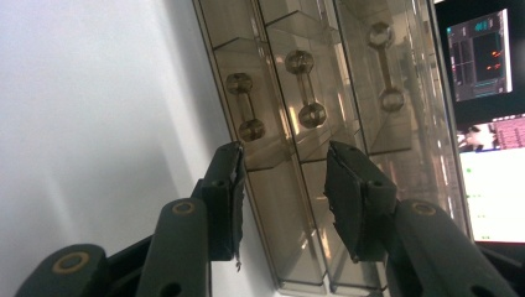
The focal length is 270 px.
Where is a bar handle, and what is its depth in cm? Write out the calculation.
Location: (306, 88)
Endpoints: (296, 49), (315, 127)
Span in the image = sqrt((315 - 296)**2 + (127 - 49)**2) = 80 px
Actual span ~ 3.8 cm
Distance = focal length * actual span / span in the image = 270 * 3.8 / 80 = 12.8 cm
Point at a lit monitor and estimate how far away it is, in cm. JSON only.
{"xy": [483, 56], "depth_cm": 130.8}
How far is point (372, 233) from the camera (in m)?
0.073
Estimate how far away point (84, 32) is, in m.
0.097
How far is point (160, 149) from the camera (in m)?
0.118
